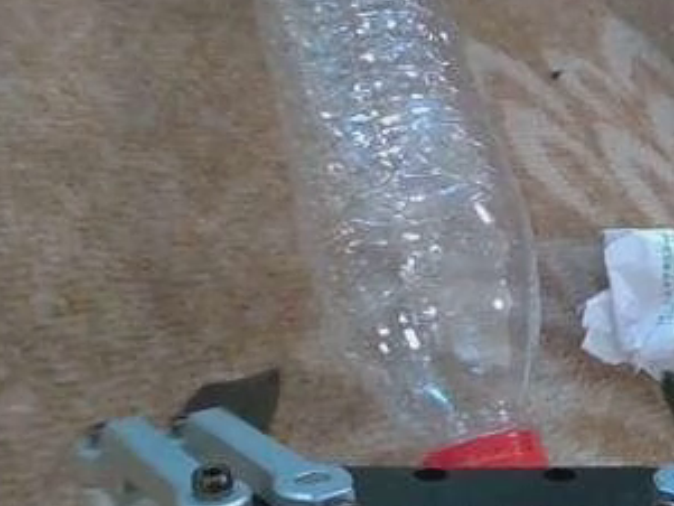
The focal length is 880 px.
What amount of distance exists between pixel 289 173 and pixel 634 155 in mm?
171

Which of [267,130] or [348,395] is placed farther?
[267,130]

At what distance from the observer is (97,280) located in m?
0.24

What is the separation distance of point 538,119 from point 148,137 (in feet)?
0.52

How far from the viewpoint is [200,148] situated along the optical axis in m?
0.28

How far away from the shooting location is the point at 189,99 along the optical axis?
29.2cm

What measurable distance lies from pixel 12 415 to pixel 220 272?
0.222ft

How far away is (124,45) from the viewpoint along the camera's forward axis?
0.968 ft

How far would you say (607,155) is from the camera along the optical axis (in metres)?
0.35

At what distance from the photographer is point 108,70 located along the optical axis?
0.940 feet

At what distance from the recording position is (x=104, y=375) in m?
0.23

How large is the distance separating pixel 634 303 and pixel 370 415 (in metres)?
0.09

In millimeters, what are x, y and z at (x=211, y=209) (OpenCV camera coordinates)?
(-37, -14, 270)

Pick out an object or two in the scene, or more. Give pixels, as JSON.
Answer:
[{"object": "red cap", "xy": [480, 446]}, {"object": "clear plastic bottle", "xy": [388, 137]}]

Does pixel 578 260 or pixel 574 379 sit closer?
pixel 574 379

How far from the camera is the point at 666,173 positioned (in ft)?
1.18

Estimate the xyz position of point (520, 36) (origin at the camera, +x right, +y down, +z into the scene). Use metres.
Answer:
(0.081, -0.096, 0.378)

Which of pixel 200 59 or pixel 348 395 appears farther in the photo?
pixel 200 59
